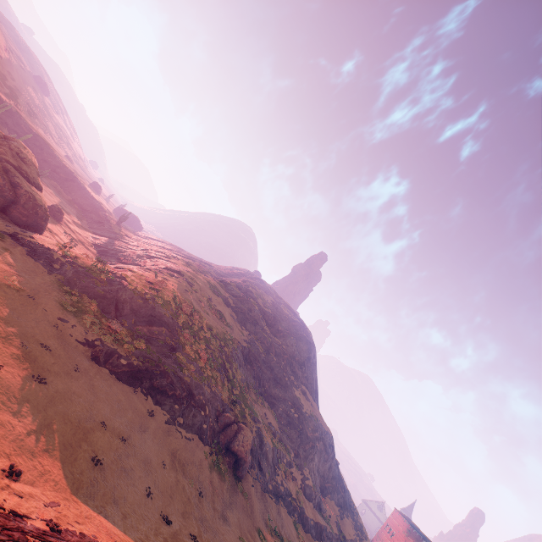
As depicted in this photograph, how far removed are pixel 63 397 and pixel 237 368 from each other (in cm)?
2558

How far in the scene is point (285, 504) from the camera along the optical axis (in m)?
30.8

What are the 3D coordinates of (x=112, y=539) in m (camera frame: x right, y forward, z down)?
(-5.86, 10.01, 9.90)

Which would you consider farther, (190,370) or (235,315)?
(235,315)

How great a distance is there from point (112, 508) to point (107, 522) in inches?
45.6

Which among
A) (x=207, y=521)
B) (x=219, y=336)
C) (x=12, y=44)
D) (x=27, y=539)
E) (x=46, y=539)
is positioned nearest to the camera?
(x=27, y=539)

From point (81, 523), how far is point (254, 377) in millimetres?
35006

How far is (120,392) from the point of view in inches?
755

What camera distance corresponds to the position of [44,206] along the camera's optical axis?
81.3 feet

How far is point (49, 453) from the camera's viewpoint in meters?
11.2

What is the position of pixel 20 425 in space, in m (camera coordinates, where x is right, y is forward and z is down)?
(-10.15, 10.99, 6.27)

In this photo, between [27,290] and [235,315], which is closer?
[27,290]

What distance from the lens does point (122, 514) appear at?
38.8ft

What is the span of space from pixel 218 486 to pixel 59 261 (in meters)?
22.4

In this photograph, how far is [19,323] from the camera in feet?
49.9

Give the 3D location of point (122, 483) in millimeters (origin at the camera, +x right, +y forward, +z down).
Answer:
(-7340, 13383, 10518)

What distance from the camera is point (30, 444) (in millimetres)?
10789

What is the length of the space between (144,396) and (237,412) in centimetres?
1307

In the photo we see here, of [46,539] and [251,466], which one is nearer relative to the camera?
[46,539]

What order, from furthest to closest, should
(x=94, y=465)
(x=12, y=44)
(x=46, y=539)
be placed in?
1. (x=12, y=44)
2. (x=94, y=465)
3. (x=46, y=539)

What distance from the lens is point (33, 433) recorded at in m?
11.2

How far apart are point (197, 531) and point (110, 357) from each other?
40.4 feet

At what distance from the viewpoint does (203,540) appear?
49.0ft
